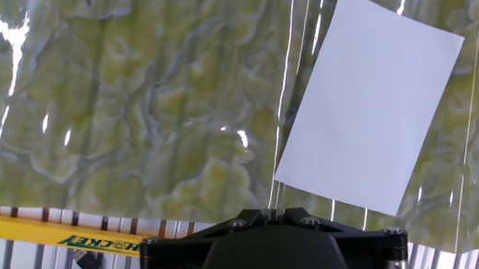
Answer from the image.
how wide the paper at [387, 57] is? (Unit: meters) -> It's about 0.206 m across.
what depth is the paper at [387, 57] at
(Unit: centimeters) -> Close to 63.2 cm.
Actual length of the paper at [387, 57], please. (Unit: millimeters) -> I'd say 297 mm.
